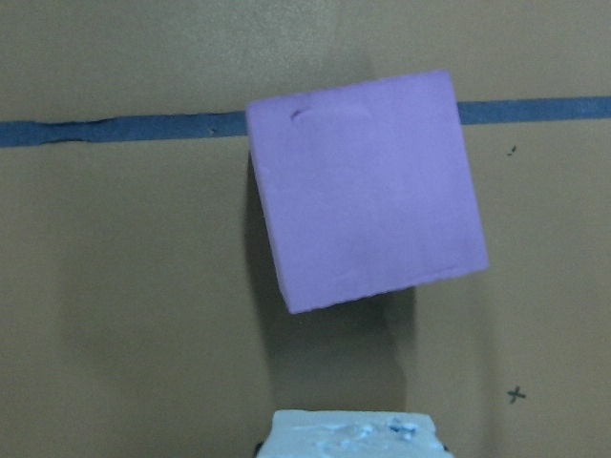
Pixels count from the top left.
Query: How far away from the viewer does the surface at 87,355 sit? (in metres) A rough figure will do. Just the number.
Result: 0.17
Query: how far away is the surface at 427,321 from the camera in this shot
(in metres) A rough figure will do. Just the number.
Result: 0.19
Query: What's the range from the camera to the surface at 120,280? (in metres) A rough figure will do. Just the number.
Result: 0.17
